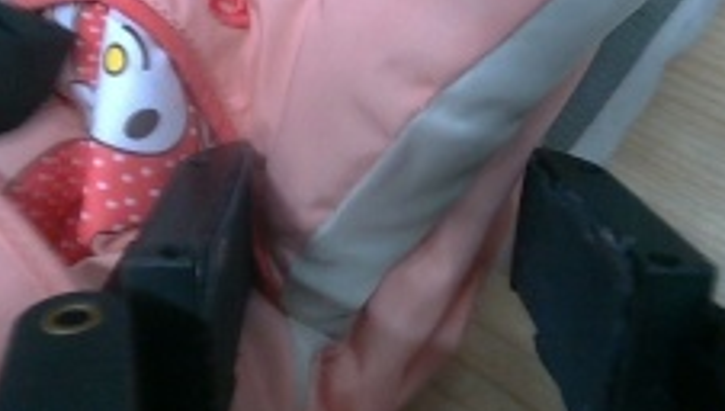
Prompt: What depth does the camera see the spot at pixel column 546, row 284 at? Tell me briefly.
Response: The distance between the lens and the spot at pixel column 546, row 284 is 9.1 cm.

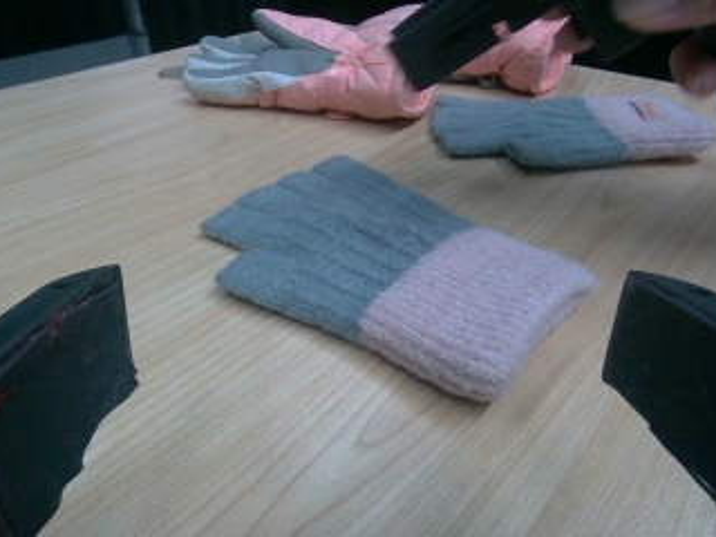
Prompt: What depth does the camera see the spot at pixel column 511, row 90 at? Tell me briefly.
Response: The distance between the lens and the spot at pixel column 511, row 90 is 40.1 cm.

